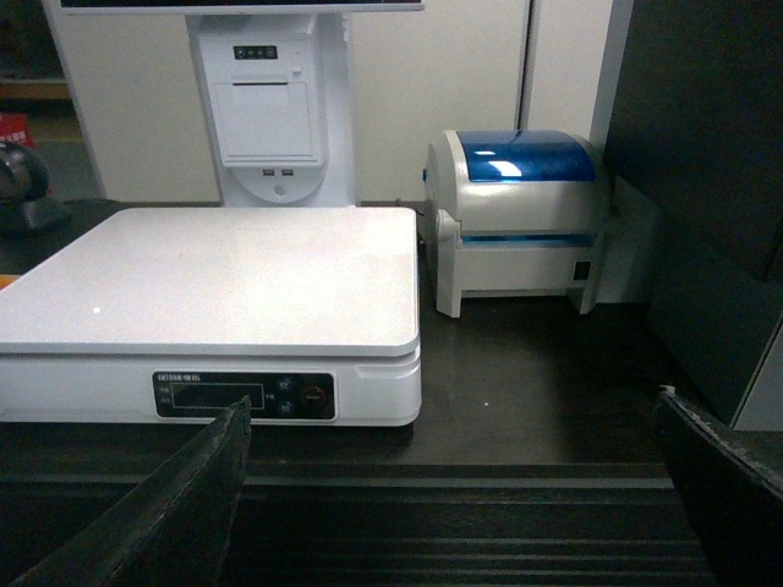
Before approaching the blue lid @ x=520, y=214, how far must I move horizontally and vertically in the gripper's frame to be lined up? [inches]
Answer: Right by 4.1in, down by 3.8in.
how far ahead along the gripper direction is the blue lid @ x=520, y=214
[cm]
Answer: Approximately 38.5cm.
